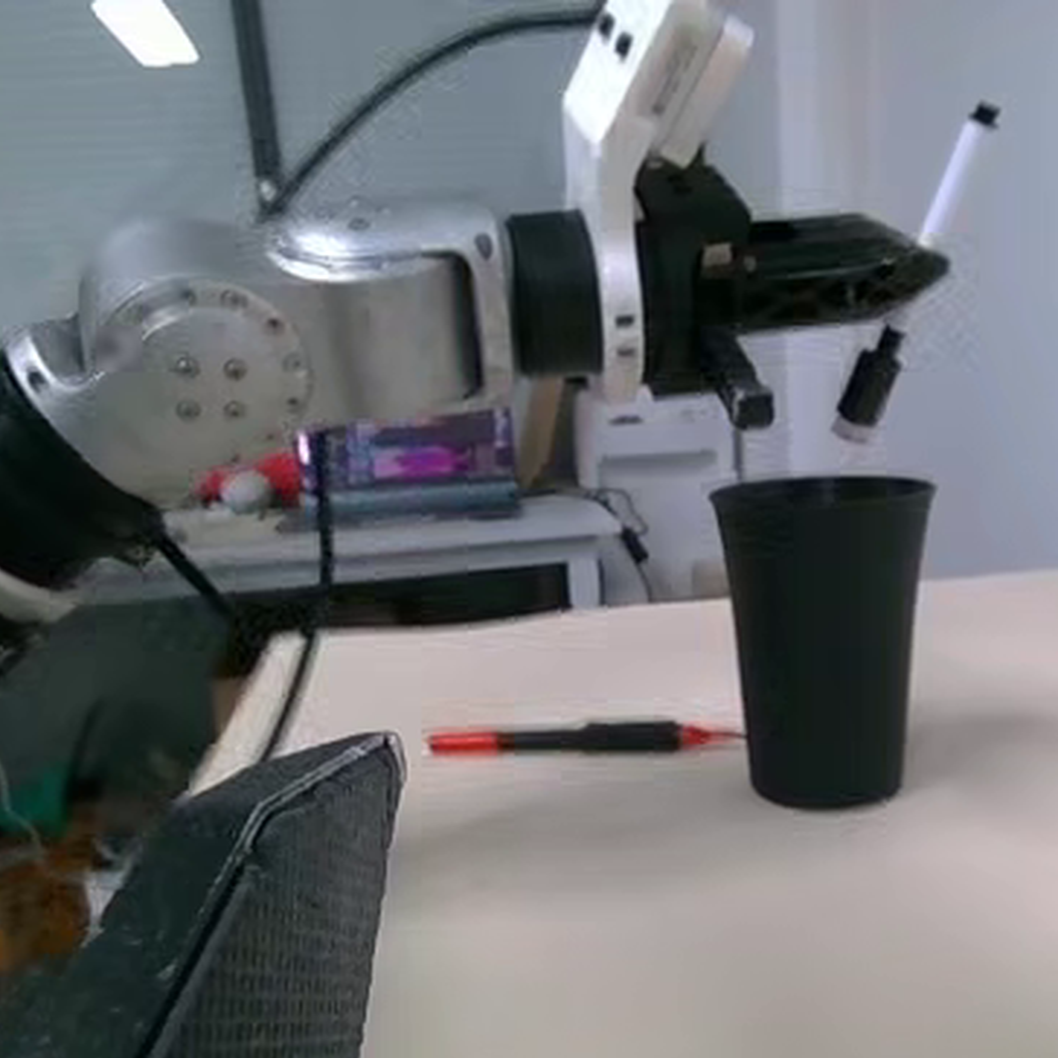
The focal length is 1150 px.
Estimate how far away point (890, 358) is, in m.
0.360
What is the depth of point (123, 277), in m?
0.286
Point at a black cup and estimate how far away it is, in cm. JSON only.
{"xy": [824, 637], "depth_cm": 39.6}
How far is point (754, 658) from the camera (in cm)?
41.2
